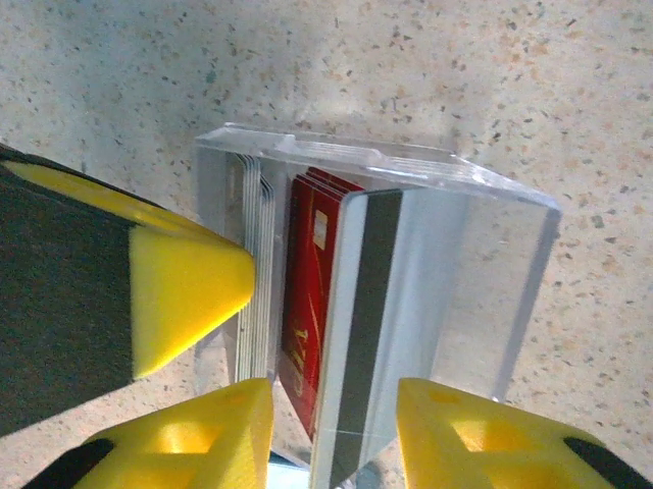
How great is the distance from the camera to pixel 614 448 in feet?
0.512

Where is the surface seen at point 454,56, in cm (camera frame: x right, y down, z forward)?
(4.3, -6.5, 13.3)

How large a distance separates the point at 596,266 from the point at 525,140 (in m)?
0.051

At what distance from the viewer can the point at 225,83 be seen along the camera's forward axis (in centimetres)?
16.0

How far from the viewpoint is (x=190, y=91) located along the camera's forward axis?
6.54 inches

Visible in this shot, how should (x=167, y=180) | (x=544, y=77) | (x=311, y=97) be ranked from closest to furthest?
1. (x=544, y=77)
2. (x=311, y=97)
3. (x=167, y=180)

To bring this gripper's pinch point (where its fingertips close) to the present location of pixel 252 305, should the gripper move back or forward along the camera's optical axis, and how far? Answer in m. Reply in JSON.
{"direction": "forward", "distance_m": 0.029}

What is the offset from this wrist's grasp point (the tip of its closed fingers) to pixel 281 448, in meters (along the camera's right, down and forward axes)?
(-0.026, 0.071, 0.117)

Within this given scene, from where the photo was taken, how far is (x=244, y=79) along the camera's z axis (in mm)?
158

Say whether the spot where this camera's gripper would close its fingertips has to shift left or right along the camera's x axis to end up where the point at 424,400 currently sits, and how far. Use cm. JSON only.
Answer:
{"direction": "right", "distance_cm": 1.7}

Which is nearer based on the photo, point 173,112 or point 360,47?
point 360,47

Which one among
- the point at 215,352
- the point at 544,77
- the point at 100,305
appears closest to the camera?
the point at 100,305

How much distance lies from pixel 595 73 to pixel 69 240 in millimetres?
151

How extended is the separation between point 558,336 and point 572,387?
23mm

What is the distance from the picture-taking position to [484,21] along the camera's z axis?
5.03 inches

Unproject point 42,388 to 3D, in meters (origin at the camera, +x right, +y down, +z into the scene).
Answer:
(-0.060, 0.029, 0.083)

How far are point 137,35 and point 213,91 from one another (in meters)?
0.042

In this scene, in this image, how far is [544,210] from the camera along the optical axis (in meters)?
0.138

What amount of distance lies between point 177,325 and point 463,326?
0.365 feet

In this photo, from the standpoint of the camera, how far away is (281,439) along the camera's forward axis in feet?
0.683

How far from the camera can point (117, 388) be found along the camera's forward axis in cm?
8.8

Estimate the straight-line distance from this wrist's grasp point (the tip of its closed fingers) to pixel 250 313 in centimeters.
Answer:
3.8

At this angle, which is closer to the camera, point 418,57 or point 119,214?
point 119,214

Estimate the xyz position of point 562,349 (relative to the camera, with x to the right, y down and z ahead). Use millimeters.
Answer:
(89, 39, 151)

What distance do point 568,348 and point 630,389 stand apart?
0.026 meters

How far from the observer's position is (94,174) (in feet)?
0.638

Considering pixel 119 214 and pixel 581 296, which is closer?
pixel 119 214
